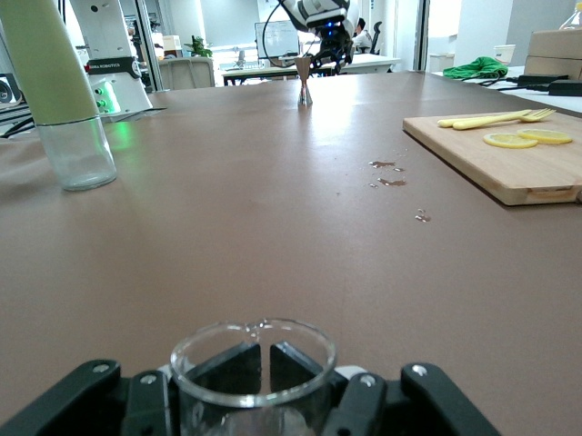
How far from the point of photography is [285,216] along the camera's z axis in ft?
1.07

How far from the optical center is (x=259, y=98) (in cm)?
109.6

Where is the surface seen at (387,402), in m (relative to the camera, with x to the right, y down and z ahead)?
(0.028, 0.054, 0.102)

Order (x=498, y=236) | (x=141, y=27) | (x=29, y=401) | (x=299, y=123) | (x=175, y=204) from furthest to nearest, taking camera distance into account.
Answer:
(x=141, y=27)
(x=299, y=123)
(x=175, y=204)
(x=498, y=236)
(x=29, y=401)

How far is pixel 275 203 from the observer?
1.166 feet

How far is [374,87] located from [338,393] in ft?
3.77

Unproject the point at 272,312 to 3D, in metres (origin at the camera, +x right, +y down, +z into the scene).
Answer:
(-0.013, 0.056, 0.211)

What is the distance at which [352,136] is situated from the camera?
0.58 m

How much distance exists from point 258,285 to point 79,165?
32.7 cm

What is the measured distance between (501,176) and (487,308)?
0.575 ft

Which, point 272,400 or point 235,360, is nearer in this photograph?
point 272,400

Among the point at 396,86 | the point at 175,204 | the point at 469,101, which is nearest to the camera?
the point at 175,204

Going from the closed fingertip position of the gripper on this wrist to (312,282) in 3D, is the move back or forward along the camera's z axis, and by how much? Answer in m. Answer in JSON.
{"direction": "forward", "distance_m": 0.070}

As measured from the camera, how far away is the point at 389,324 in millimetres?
194

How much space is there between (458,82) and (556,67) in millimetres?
247

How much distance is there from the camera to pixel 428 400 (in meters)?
0.09

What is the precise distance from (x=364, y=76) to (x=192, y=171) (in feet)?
3.93

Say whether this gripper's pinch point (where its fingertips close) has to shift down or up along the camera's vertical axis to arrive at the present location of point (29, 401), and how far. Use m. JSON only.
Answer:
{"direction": "down", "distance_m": 0.027}

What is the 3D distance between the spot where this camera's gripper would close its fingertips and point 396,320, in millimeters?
76

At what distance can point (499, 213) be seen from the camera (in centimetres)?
30.2

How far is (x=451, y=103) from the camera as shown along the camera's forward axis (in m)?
0.79

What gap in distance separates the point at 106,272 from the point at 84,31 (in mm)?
838

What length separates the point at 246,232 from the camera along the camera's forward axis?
1.007 ft

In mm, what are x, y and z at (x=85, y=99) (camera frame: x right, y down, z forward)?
(-248, -144, 417)

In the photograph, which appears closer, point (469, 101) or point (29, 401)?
point (29, 401)

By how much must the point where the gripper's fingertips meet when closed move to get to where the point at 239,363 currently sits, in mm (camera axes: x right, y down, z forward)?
(-9, -8, -38)

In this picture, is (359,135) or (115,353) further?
(359,135)
